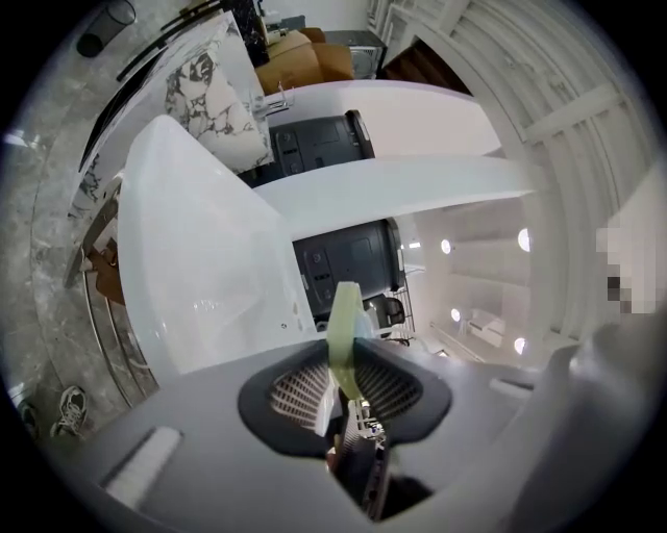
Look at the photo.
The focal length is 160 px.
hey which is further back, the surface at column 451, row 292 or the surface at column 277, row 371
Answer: surface at column 451, row 292
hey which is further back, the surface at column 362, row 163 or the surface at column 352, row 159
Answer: surface at column 352, row 159
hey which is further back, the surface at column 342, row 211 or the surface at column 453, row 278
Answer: surface at column 453, row 278
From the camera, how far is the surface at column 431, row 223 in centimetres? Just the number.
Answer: 533.2
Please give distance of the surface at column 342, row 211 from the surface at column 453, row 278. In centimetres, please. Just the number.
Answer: 641.5
